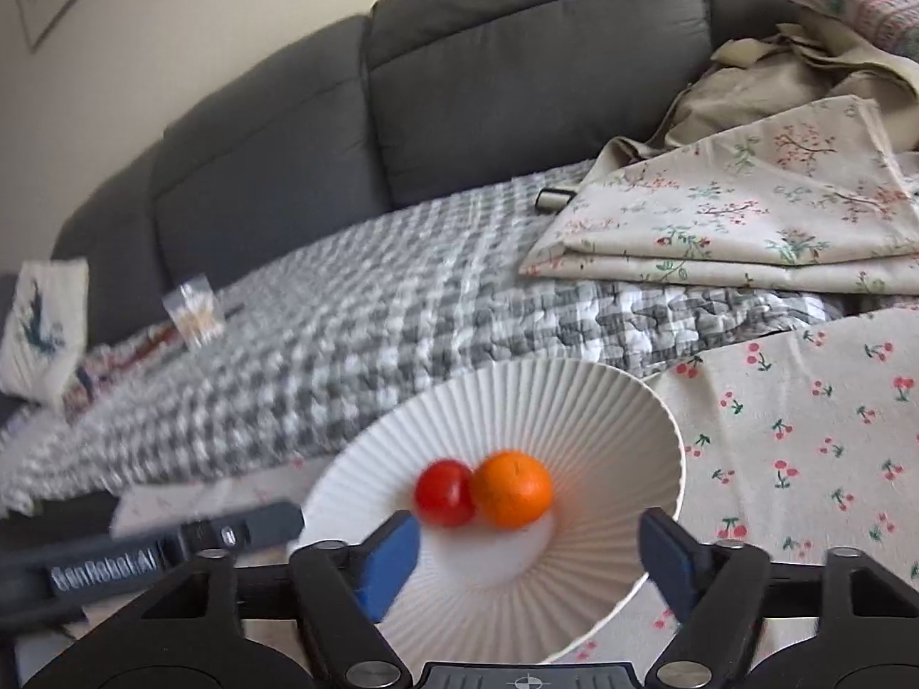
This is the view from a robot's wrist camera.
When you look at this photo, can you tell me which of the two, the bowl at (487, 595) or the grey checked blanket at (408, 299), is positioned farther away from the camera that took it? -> The grey checked blanket lies farther out.
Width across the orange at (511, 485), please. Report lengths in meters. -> It measures about 0.041 m.
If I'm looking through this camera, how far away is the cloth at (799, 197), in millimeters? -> Somewhere near 372 mm.
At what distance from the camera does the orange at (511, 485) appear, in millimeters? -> Depth: 266 mm.
